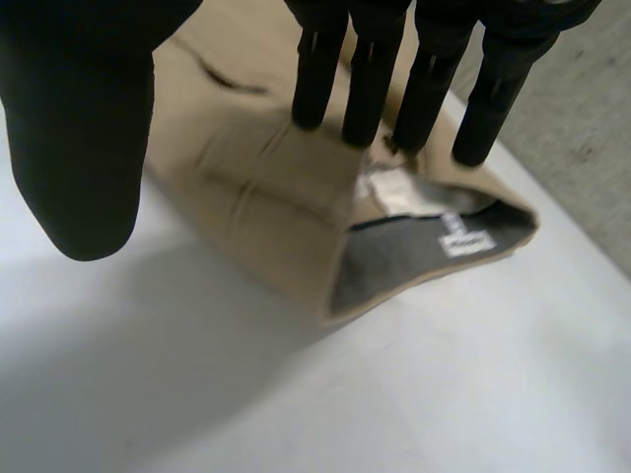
Quick one: the point at (398,249) or the point at (471,197), which is farther out from the camera? The point at (471,197) is deeper.
How far does the camera sit from the point at (360,243)? Roughly is fine. About 9 inches.
What's the camera depth reading for the label seen at (464,241)? Roughly is fine. The camera is 12 inches from the label seen at (464,241).
How far does the camera sit from the waistband seen at (425,256)? Roughly is fine. Somewhere near 10 inches.
